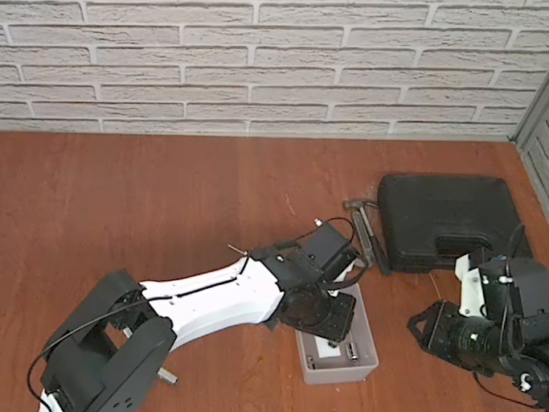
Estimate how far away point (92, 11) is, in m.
1.044
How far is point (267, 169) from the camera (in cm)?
118.3
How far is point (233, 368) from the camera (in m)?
0.915
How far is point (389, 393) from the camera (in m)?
0.891
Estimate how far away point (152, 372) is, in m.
0.519
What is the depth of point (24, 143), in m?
1.229
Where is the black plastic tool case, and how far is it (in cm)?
(417, 212), 105.2 cm
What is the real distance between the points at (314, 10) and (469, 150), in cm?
46.6
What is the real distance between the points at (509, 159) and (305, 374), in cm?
67.6
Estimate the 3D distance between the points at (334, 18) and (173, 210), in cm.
46.2
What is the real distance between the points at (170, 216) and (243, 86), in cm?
30.5
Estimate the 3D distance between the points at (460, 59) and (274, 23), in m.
0.374
